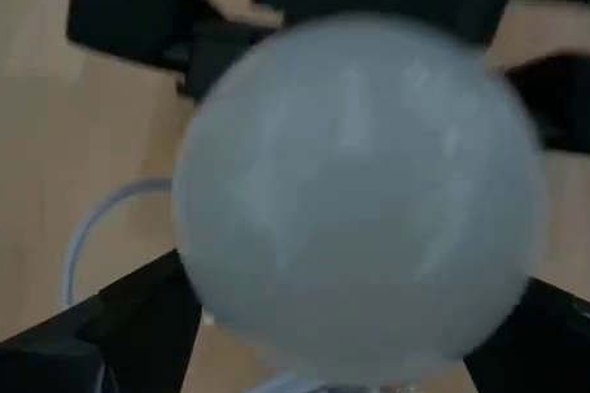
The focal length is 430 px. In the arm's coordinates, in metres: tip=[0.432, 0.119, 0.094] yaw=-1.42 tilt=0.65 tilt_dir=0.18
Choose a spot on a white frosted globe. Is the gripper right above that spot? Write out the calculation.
White frosted globe: pixel (358, 183)
Where the gripper would land: (321, 262)
Gap right in the picture ≈ 0.003 m
Gap up in the picture ≈ 0.005 m
Picture right, in the arm's axes = (cos(yaw), sin(yaw)) = (cos(-1.42), sin(-1.42)) = (0.150, -0.989)
Picture up, in the arm's axes = (-sin(yaw), cos(yaw)) = (0.989, 0.150)
Move = gap right × picture right + gap up × picture up = 0.003 × (0.150, -0.989) + 0.005 × (0.989, 0.150) = (0.005, -0.002) m
Target = tip + move = (0.432, 0.119) + (0.005, -0.002) = (0.437, 0.117) m
Length of the move = √(0.005² + (-0.002)²) = 0.005 m
Lined up (within 0.02 m)? 0.005 < 0.02, so yes
